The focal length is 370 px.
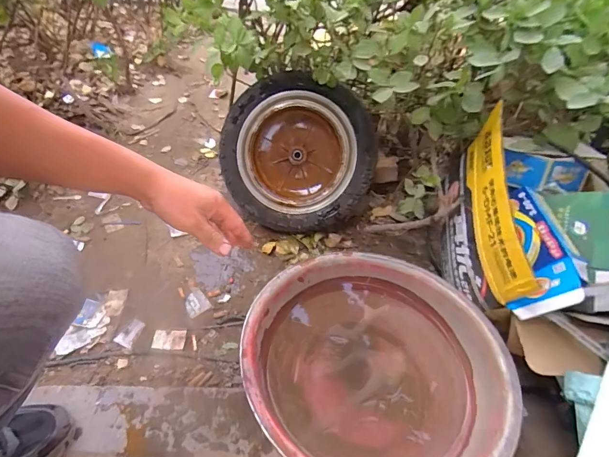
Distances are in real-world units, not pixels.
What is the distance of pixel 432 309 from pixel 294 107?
20.35 inches

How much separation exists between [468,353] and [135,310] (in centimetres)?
62.8

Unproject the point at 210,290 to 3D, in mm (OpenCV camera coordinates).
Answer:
(-201, 132, 771)

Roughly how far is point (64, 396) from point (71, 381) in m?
0.032

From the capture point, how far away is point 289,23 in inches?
28.94

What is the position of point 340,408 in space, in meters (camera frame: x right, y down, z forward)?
(0.058, 0.297, 0.602)

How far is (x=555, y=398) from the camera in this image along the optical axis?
661mm

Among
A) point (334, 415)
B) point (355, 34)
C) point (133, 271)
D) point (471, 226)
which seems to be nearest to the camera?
point (334, 415)

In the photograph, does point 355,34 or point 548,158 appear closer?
point 548,158

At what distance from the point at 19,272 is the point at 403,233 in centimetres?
75.1

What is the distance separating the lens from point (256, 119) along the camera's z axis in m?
0.841

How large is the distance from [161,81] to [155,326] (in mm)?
1022

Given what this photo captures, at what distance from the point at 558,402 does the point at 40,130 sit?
85.8cm

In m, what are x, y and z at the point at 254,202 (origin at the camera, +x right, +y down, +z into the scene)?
(-0.117, -0.059, 0.855)

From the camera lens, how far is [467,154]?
69.1 centimetres

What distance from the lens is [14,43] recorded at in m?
1.132

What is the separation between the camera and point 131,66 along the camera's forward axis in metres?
1.347

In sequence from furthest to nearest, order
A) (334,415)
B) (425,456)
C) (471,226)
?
1. (471,226)
2. (334,415)
3. (425,456)

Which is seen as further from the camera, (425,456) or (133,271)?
(133,271)

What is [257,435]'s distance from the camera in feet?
1.890

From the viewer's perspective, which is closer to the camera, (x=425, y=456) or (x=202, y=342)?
(x=425, y=456)

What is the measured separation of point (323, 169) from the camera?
0.879 meters

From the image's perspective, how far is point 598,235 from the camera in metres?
0.561
